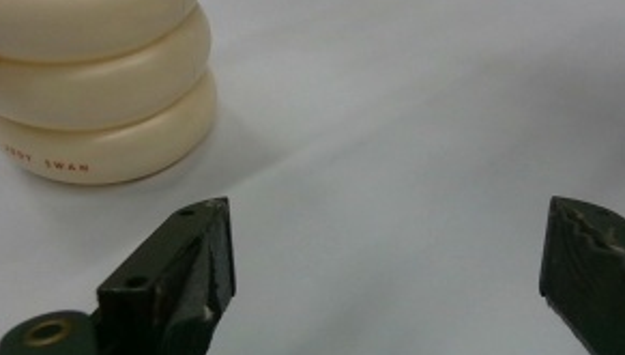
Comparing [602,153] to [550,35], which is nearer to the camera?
[602,153]

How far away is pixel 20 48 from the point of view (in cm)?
16.7

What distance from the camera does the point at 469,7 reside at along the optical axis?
0.390 m

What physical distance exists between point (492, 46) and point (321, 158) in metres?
0.189

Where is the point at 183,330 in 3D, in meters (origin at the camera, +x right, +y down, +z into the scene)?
(-0.021, 0.025, 0.076)

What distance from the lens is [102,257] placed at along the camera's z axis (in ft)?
0.645

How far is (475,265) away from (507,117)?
4.88 inches

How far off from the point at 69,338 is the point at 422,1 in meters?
0.388

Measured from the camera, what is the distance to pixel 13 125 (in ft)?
0.655

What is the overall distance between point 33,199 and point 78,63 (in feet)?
0.242

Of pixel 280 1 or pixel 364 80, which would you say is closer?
pixel 364 80

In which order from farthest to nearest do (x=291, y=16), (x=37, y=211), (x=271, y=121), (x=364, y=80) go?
(x=291, y=16), (x=364, y=80), (x=271, y=121), (x=37, y=211)

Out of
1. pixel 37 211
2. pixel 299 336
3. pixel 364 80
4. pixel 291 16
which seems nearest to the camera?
pixel 299 336

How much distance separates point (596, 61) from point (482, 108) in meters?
0.132

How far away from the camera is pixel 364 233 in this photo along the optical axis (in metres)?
0.215

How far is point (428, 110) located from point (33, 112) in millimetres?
203

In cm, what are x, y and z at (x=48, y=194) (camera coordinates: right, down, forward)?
(-11.7, 0.8, 21.7)

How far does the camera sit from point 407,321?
18.5cm

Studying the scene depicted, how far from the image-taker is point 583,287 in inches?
3.21

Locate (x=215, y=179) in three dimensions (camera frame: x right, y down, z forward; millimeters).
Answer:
(-46, 1, 231)

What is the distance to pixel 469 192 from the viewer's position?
23.9 centimetres

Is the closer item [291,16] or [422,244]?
[422,244]

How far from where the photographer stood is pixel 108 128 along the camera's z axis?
0.199 meters
